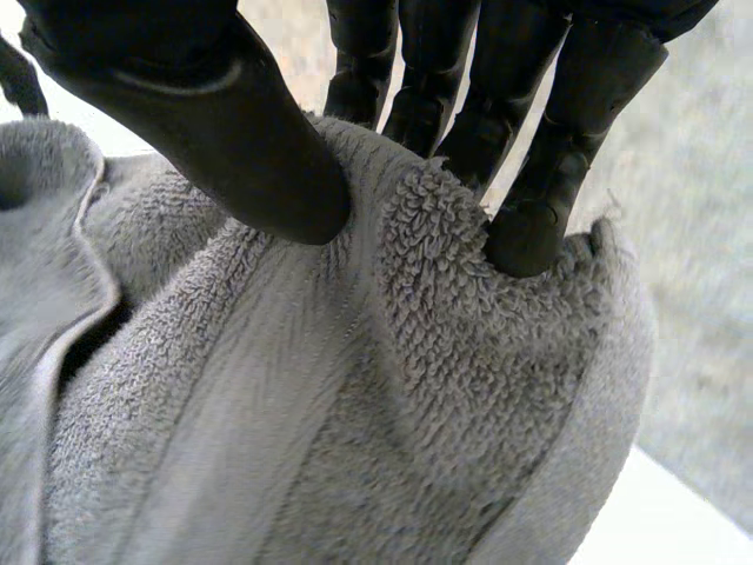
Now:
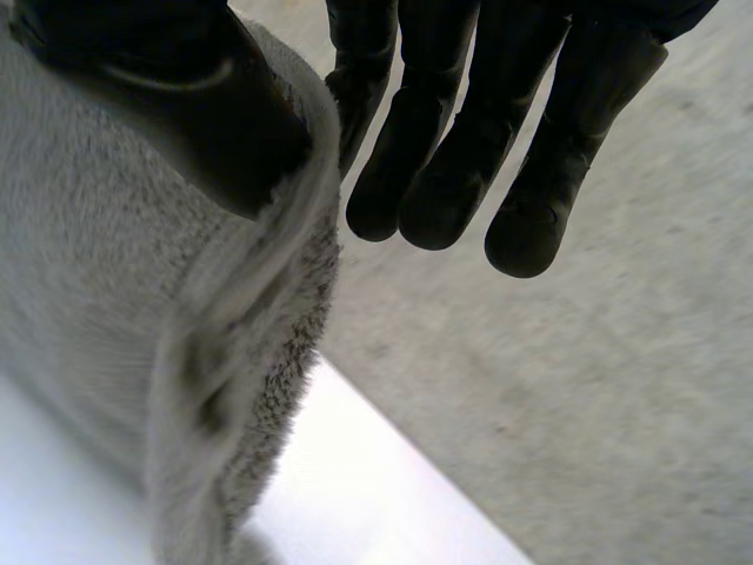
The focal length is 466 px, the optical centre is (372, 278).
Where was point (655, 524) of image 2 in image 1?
out of view
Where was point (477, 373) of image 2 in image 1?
[664, 312]
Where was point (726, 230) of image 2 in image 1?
out of view
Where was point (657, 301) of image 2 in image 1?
out of view
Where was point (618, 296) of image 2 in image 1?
out of view
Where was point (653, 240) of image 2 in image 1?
out of view
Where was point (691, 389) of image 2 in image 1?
out of view
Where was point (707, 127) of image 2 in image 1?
out of view
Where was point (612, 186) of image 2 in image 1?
out of view
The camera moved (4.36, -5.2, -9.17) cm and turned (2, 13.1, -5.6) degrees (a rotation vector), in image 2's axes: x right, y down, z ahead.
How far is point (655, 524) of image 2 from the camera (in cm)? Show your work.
Same point in image 1: out of view, so can't triangulate
Estimated depth: about 56.7 cm
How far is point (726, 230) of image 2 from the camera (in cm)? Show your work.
Same point in image 1: out of view, so can't triangulate
Estimated depth: about 53.0 cm
